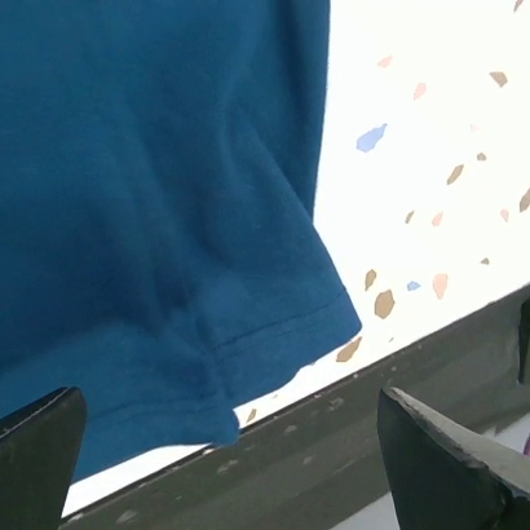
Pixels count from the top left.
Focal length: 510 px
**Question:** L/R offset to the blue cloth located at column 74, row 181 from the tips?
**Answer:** Left: 5.0 cm

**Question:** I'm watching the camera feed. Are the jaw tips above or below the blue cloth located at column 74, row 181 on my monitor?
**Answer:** Below

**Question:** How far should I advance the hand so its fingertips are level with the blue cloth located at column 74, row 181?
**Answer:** Approximately 5.9 cm

